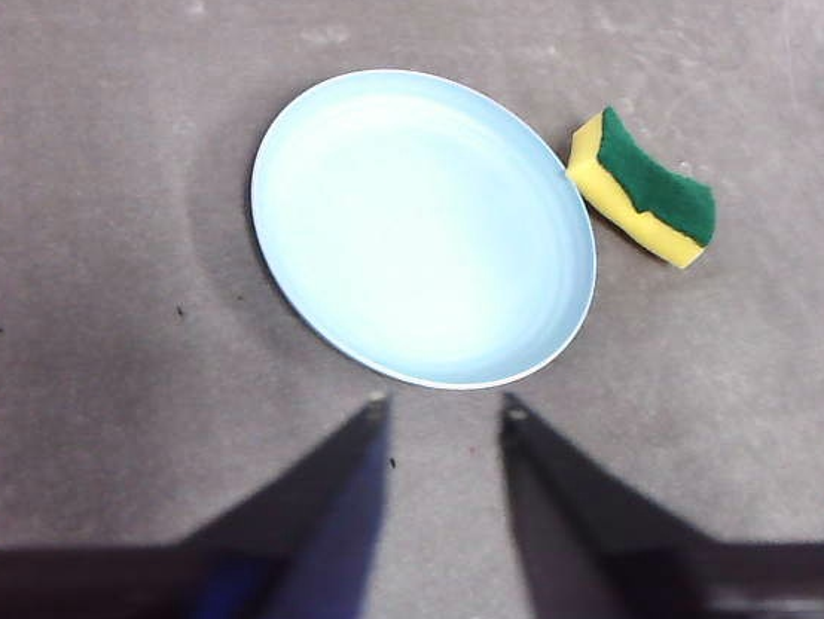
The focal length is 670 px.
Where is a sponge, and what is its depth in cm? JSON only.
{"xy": [658, 204], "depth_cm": 43.8}
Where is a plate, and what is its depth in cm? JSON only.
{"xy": [423, 225], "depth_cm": 39.6}
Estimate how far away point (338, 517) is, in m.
0.092
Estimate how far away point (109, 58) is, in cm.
37.4
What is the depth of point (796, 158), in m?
0.578
